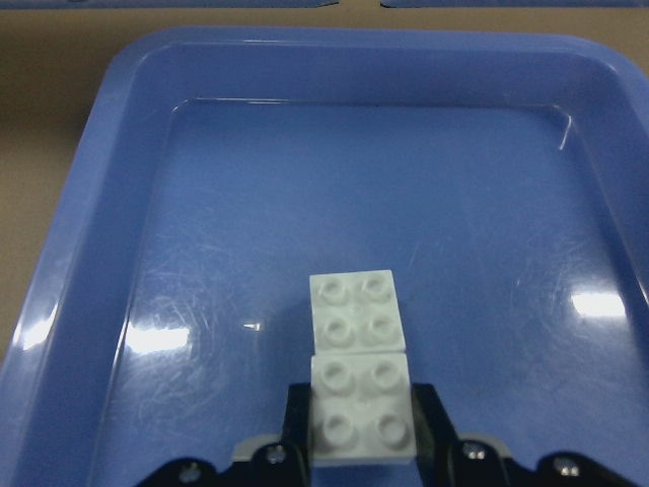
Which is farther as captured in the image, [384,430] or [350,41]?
[350,41]

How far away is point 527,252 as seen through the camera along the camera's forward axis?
21.0cm

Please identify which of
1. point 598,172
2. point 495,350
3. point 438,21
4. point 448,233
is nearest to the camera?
point 495,350

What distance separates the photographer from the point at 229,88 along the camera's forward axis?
0.252 m

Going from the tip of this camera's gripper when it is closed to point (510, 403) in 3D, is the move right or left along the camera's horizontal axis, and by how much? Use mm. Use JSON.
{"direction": "right", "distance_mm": 56}

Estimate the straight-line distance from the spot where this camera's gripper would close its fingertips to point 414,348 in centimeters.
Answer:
3.7

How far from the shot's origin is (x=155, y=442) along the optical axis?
163 millimetres

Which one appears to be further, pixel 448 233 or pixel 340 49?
pixel 340 49

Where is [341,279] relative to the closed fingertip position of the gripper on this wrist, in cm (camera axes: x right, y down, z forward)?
(-0.7, -4.5, 1.5)

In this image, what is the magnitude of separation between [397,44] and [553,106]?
96mm

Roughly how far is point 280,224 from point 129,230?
66 mm

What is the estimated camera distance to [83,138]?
0.203 m

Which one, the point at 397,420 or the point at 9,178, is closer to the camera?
the point at 397,420

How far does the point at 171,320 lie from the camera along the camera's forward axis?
188mm

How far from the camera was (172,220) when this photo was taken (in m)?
0.214

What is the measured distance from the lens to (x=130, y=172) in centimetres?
21.3

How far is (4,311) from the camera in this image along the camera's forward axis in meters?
0.189

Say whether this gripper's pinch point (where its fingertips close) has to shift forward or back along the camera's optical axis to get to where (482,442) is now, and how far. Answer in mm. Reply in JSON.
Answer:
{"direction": "back", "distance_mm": 50}

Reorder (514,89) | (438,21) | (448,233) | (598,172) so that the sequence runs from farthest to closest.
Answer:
1. (438,21)
2. (514,89)
3. (598,172)
4. (448,233)

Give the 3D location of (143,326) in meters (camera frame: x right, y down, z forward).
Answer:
(-0.074, 0.034, 0.186)

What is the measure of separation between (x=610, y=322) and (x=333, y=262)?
118 millimetres

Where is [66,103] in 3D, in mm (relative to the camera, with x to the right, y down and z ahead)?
(-144, -74, 255)

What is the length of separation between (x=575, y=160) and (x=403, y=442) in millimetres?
180

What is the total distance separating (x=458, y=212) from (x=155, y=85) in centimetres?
16.4

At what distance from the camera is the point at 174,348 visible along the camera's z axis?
0.596ft

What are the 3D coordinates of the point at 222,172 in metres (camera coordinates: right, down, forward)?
(-0.053, -0.033, 0.230)
